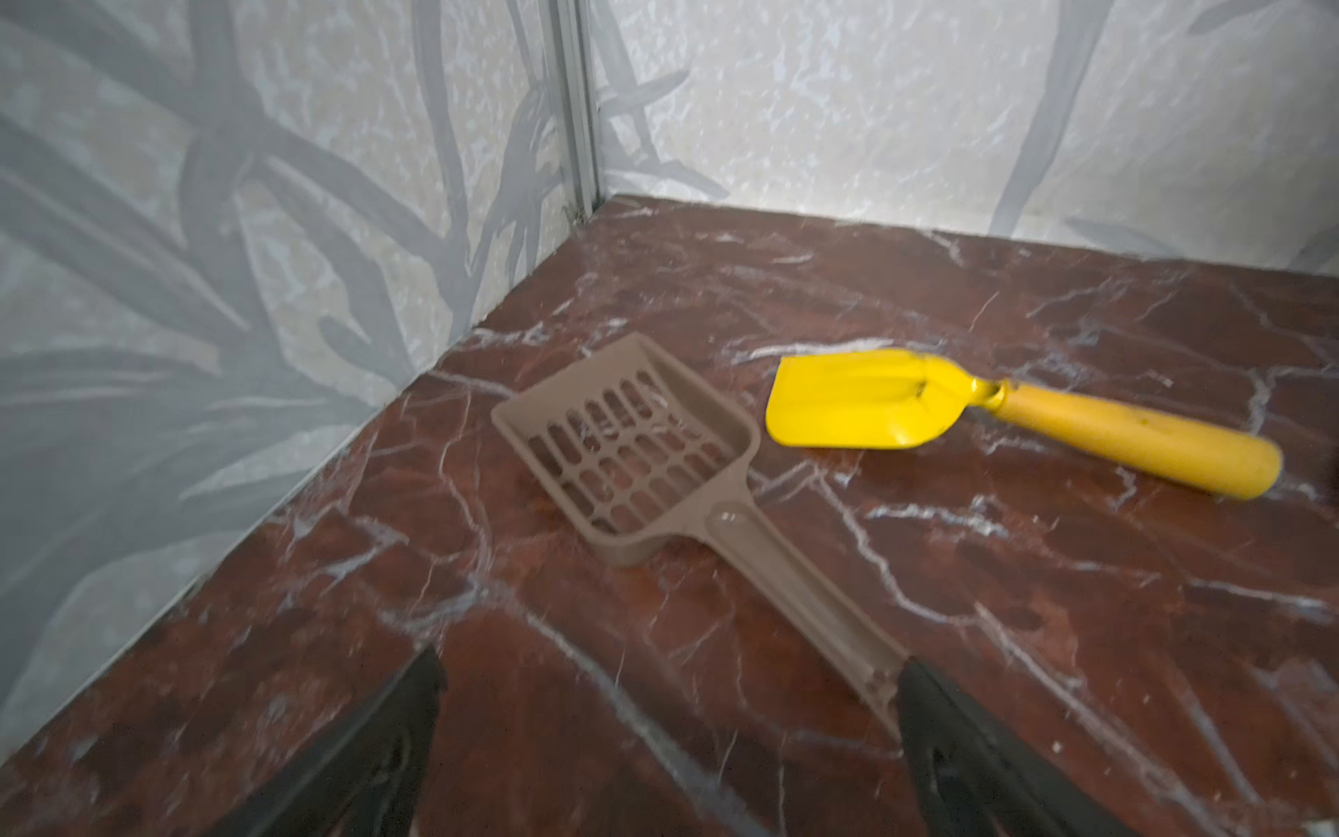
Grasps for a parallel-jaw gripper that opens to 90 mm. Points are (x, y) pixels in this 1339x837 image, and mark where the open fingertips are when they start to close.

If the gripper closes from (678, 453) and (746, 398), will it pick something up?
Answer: Yes

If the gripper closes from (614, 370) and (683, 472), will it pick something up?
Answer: No

